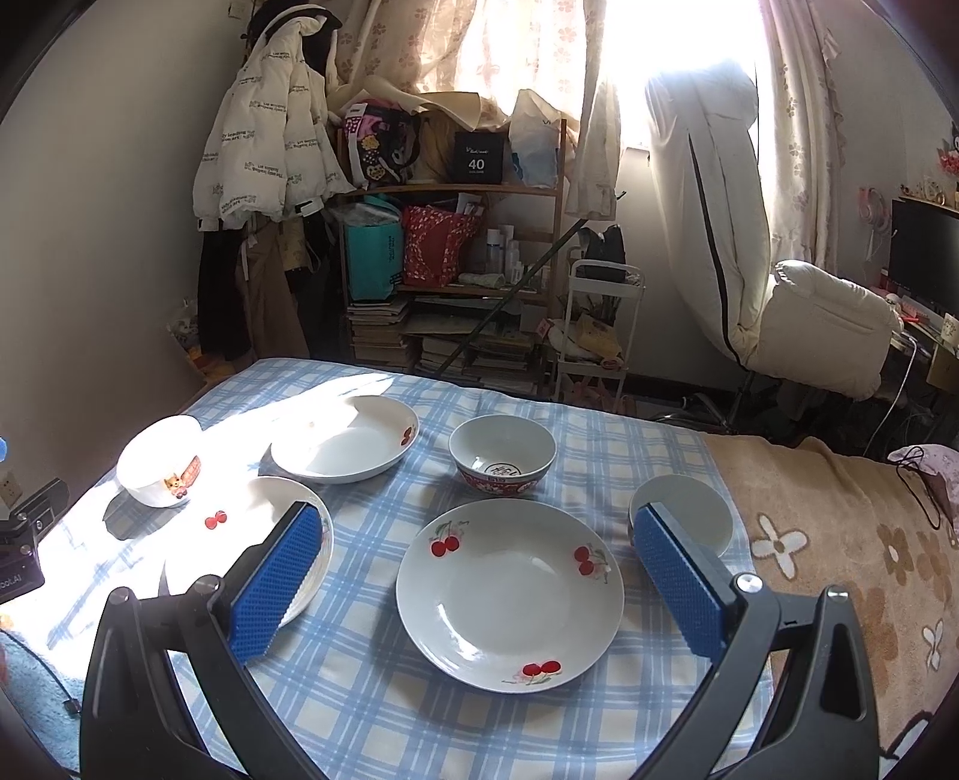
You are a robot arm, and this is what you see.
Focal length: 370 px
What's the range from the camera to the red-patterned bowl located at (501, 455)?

Close to 43.2 cm.

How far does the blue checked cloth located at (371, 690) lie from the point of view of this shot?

It's 20.6 cm away.

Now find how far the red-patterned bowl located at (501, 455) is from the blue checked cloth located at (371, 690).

That's roughly 29.3 cm.

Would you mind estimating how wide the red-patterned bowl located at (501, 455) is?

roughly 11.5 cm

